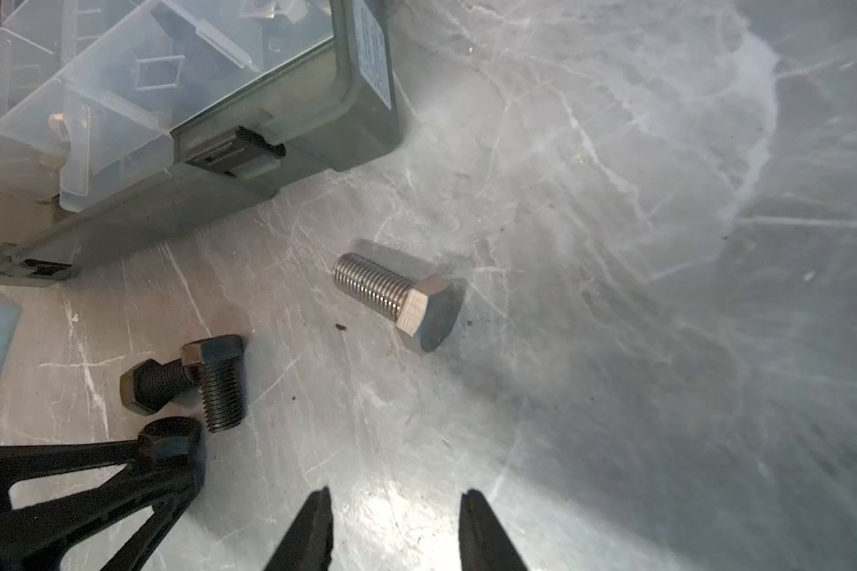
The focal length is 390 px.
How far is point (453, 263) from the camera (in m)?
0.150
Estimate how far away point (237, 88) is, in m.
0.207
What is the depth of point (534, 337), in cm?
13.5
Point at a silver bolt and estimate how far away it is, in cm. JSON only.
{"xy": [420, 305], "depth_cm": 12.9}
